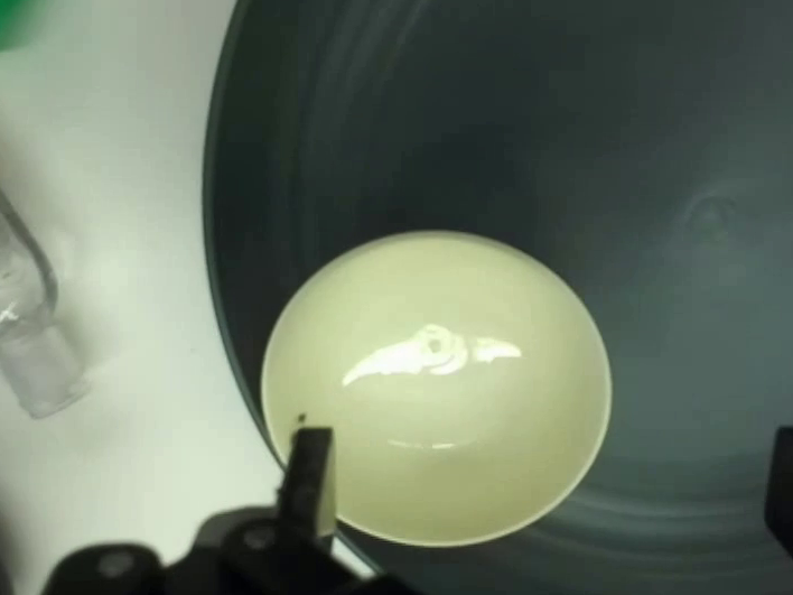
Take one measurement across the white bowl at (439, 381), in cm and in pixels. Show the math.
Real size ~ 7.8 cm
Opposite edges: (320, 269), (557, 506)
Size in pixels = sqrt((557 - 320)**2 + (506 - 269)**2) = 335 px
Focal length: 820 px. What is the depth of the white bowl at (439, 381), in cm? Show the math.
Distance from the camera = focal length * real size / size in pixels = 820 * 7.8 / 335 = 19.1 cm
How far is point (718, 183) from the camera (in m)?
0.214
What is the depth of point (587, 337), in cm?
18.5
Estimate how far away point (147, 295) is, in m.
0.235
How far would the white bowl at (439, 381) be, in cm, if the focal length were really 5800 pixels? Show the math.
Distance from the camera = focal length * real size / size in pixels = 5800 * 7.8 / 335 = 135.0 cm
